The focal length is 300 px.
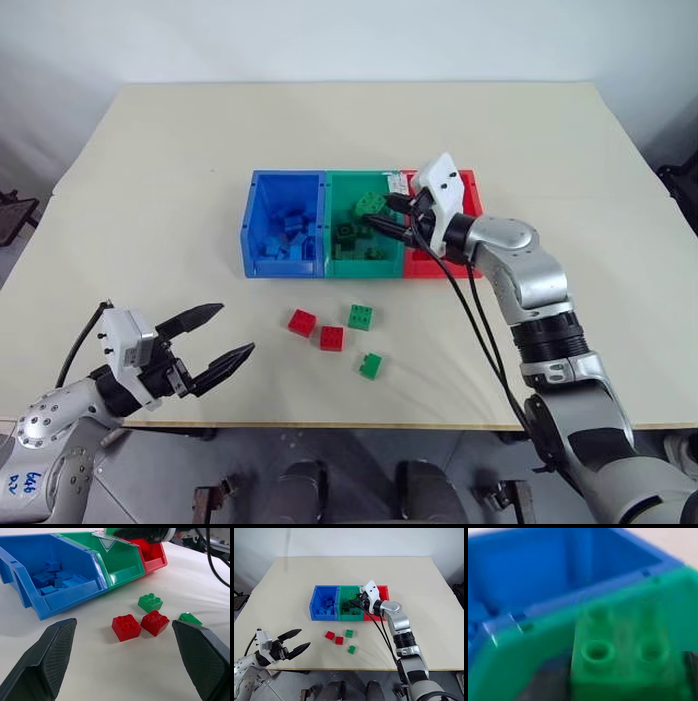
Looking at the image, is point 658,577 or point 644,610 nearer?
point 644,610

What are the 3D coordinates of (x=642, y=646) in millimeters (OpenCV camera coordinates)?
(19, 10, 92)

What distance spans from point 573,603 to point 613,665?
0.092 metres

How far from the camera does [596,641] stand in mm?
92

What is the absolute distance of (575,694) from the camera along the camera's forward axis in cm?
8.5

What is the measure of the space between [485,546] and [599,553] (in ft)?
0.328

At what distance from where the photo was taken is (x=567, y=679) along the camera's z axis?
81 mm

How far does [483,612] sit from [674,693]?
208 millimetres

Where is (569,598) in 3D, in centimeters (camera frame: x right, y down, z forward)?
(-0.8, -0.9, 18.0)

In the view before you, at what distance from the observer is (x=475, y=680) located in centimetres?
15.2

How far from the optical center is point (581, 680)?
0.271ft

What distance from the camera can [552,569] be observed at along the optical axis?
290mm

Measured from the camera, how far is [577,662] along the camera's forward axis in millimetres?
87

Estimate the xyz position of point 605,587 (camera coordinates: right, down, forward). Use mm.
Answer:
(15, -17, 191)

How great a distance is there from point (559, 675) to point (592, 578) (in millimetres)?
234

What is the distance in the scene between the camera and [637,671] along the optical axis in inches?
3.38

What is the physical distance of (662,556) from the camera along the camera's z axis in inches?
8.77

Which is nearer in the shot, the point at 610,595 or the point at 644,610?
the point at 644,610

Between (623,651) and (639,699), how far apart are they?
15mm
